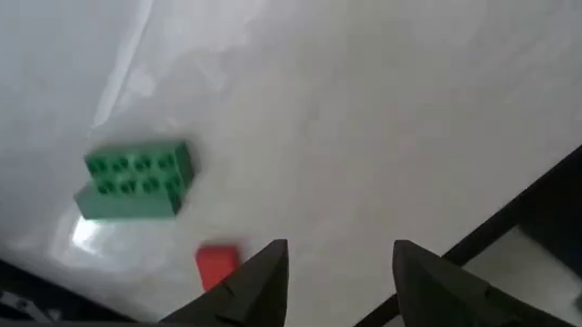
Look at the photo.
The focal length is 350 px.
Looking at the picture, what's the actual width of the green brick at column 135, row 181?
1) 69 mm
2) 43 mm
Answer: 1
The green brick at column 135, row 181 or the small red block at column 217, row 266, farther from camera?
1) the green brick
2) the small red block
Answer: 2
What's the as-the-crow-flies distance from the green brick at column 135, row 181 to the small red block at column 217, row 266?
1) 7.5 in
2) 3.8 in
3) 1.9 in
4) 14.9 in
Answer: 2
